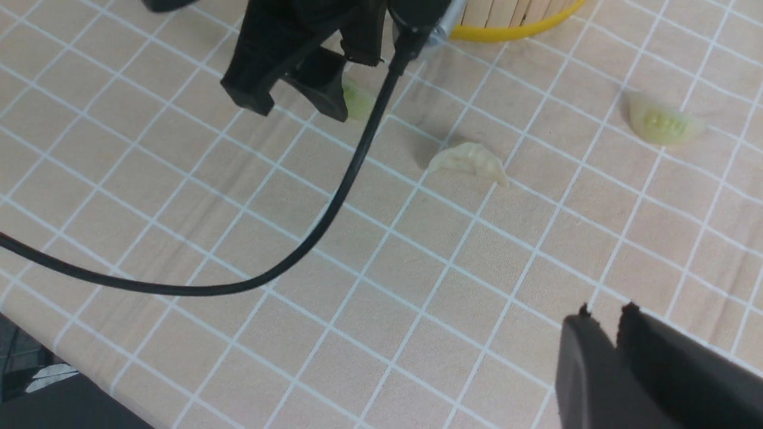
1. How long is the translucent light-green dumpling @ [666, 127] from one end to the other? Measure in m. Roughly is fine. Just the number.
0.05
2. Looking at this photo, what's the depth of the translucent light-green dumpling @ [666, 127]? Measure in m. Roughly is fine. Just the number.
0.40
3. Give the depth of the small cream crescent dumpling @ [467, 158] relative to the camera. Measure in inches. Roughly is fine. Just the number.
15
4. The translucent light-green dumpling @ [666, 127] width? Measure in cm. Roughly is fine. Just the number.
3
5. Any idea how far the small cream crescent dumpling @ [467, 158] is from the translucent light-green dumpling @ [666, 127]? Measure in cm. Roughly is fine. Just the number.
15
